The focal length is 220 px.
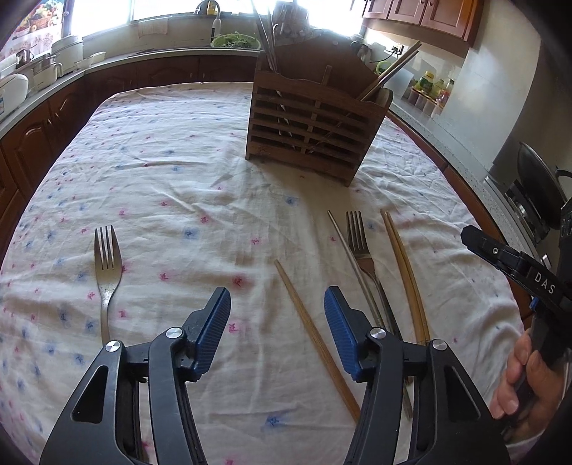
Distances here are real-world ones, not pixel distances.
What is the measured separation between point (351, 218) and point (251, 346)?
6.07 inches

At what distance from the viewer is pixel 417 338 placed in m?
0.16

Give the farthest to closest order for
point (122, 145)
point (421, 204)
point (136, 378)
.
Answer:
point (421, 204) → point (122, 145) → point (136, 378)

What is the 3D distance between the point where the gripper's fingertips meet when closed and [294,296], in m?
0.04

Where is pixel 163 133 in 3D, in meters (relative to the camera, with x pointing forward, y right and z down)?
(0.277, -0.169, -0.153)

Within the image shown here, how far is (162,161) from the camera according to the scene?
235 millimetres

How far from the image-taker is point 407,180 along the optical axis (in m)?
0.33

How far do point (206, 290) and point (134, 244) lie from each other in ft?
0.26

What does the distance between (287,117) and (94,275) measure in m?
0.24

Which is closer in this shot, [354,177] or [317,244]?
[317,244]

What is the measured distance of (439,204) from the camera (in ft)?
1.02

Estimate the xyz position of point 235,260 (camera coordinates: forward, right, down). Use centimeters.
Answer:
(17.6, -3.2, 2.0)

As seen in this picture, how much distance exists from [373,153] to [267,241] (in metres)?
0.30

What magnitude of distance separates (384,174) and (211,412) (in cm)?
37.3

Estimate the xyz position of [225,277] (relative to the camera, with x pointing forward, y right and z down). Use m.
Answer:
(0.165, -0.038, 0.033)

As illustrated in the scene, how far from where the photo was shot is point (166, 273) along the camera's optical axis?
155 millimetres

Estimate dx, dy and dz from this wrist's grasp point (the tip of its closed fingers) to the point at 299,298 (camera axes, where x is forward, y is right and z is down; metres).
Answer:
(0.035, 0.019, 0.014)

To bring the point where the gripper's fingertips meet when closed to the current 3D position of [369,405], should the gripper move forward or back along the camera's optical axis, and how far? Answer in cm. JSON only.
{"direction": "back", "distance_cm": 8.6}

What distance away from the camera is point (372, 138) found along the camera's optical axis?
219 millimetres

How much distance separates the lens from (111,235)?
0.492ft

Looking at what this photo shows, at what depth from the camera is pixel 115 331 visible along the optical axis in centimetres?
11.7

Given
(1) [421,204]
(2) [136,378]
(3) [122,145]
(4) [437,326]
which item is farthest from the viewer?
(1) [421,204]

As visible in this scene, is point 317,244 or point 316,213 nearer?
point 317,244

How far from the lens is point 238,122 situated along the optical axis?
32.9cm

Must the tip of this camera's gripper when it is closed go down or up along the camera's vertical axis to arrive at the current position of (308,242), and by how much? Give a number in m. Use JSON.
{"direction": "up", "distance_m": 0.028}

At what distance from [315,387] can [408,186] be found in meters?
0.33

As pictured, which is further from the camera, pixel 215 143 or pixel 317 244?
pixel 215 143
